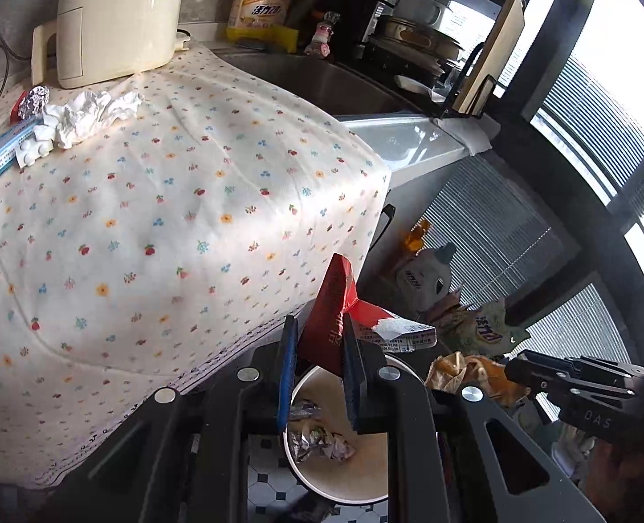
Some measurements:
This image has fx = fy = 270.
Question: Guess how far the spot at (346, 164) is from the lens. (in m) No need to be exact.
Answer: ~0.24 m.

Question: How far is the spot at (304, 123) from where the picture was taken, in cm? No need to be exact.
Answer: ~25 cm.

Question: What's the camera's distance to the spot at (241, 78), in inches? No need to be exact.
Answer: ~12 in.

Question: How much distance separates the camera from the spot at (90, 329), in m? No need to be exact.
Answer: ~0.11 m.

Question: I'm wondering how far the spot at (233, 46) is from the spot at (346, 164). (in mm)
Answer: ~458 mm.

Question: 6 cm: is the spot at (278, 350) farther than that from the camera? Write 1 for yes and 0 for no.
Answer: 1

